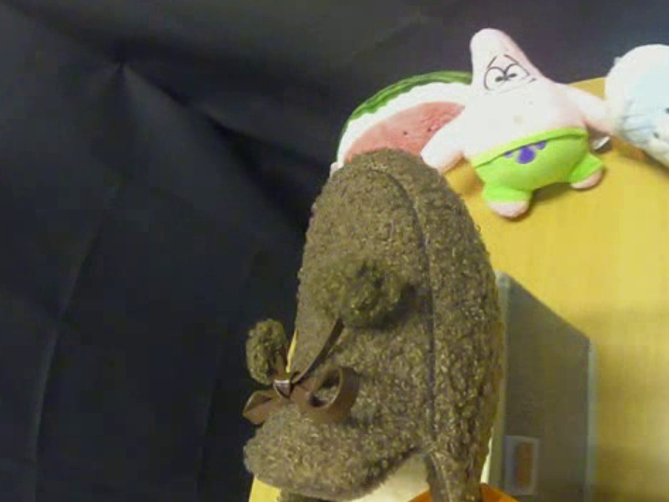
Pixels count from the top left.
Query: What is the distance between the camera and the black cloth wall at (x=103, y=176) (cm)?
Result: 92.2
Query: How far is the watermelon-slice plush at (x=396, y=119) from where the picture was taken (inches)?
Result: 23.5
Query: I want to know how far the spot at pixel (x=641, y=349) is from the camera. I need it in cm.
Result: 32.4
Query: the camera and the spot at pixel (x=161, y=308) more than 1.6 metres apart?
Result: No
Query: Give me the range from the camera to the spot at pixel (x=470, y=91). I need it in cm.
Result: 53.4
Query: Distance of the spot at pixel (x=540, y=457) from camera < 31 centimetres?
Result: Yes
